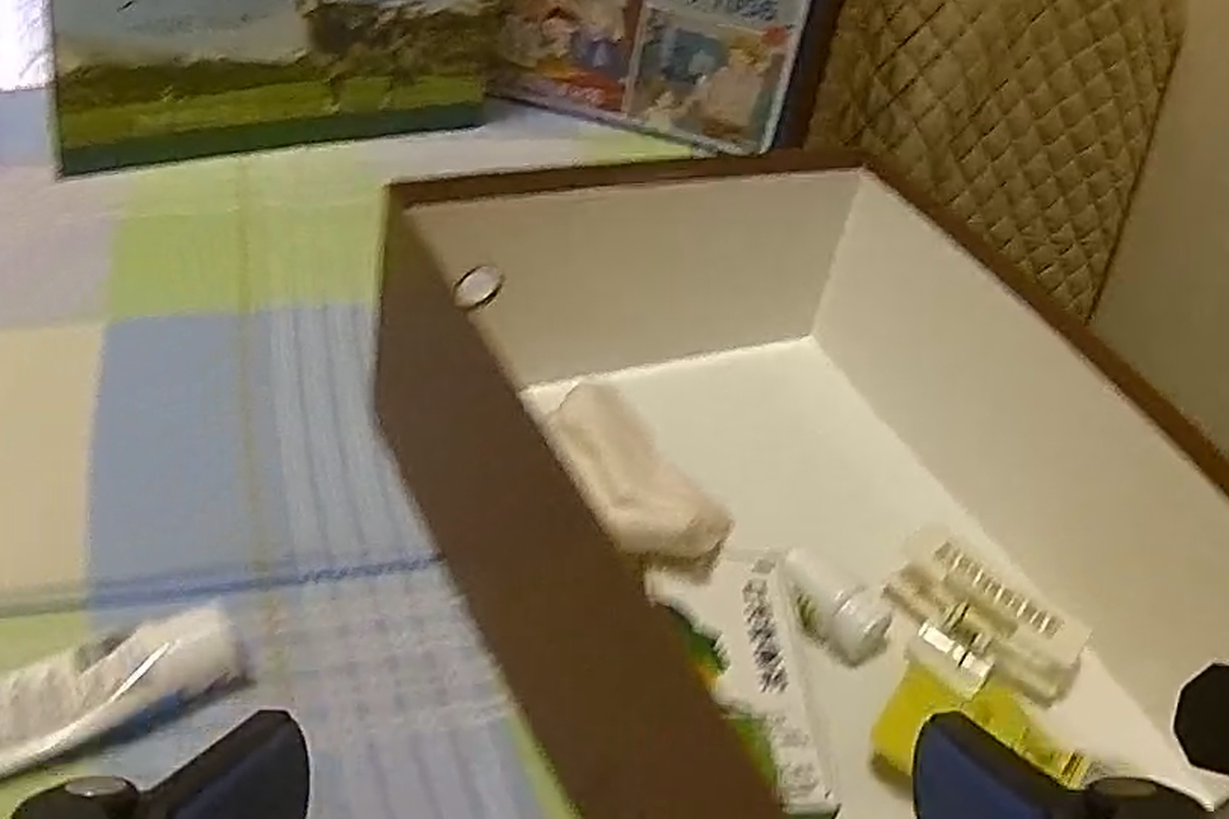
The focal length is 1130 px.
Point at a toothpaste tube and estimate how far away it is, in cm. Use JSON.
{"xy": [43, 710], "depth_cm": 33.7}
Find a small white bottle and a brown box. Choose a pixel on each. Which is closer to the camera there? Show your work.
Small white bottle: pixel (842, 615), depth: about 42.2 cm
Brown box: pixel (816, 341), depth: about 58.6 cm
Depths: 42.2 < 58.6
Closer: small white bottle
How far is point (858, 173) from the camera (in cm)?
52.4
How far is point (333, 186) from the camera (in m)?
0.627
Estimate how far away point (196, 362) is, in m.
0.496
